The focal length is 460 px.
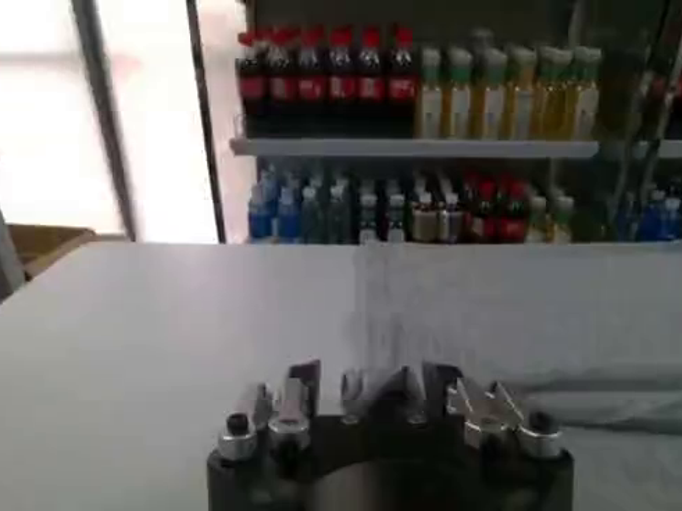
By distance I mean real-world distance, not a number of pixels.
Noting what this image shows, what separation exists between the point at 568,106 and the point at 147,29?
142.3 centimetres

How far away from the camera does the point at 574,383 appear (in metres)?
0.251

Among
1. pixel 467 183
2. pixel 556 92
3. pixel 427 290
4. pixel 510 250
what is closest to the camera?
pixel 427 290

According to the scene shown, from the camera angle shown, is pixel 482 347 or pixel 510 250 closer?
pixel 482 347

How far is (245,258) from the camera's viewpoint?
0.396 meters

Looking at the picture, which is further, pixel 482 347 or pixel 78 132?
pixel 78 132

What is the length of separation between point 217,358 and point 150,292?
0.106m

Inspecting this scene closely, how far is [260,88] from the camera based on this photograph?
1094 millimetres

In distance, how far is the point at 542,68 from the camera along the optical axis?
1.070m

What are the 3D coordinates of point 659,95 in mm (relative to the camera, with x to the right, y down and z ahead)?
(646, -326, 919)

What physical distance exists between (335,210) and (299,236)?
0.124m

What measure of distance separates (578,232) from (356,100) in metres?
0.671

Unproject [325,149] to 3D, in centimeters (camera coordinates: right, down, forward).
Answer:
(-3.7, -25.6, 111.0)

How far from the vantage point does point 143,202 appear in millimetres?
1918

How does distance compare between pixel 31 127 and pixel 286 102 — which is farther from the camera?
pixel 31 127

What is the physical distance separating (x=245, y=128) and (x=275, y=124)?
0.078 metres

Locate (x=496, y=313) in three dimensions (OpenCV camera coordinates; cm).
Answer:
(10.8, 4.0, 31.5)

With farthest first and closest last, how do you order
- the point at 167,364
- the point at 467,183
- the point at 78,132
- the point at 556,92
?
the point at 78,132
the point at 467,183
the point at 556,92
the point at 167,364

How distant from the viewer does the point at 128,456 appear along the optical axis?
213mm

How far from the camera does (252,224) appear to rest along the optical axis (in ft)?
4.013

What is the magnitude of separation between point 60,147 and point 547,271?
203.6cm

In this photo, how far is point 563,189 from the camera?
4.031ft

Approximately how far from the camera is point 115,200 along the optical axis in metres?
1.896
